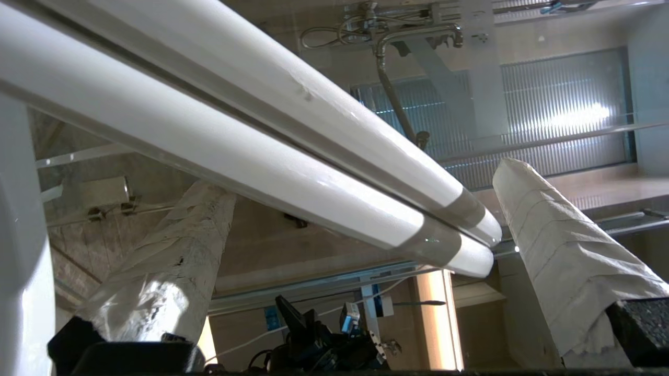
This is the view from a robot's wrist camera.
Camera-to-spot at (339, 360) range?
The spot at (339, 360) lies at roughly 56.7 cm from the camera.
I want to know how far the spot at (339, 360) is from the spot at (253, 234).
The real-world distance between the spot at (339, 360) and the spot at (253, 234) is approximately 114.5 cm.
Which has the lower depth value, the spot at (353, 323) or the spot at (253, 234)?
Depth-wise, of the spot at (353, 323) and the spot at (253, 234), the nearer is the spot at (353, 323).
